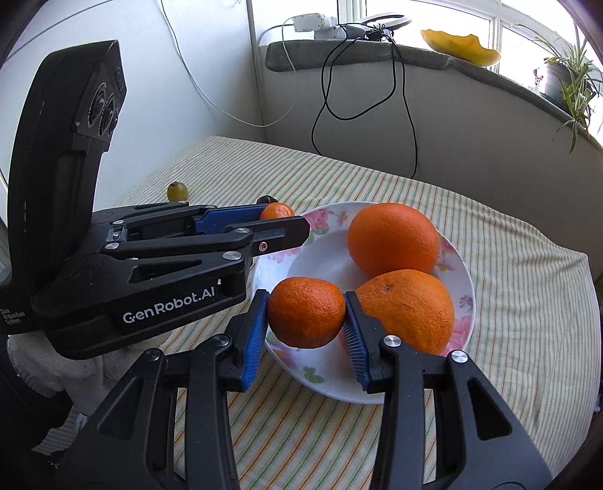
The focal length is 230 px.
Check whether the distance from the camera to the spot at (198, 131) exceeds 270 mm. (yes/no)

Yes.

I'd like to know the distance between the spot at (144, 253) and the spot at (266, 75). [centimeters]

59.3 cm.

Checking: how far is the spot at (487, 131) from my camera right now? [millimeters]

310 mm.

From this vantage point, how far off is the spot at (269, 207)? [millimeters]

153 mm.

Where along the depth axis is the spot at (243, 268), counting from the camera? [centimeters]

8.6 cm.

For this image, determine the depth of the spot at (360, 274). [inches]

7.9 in.

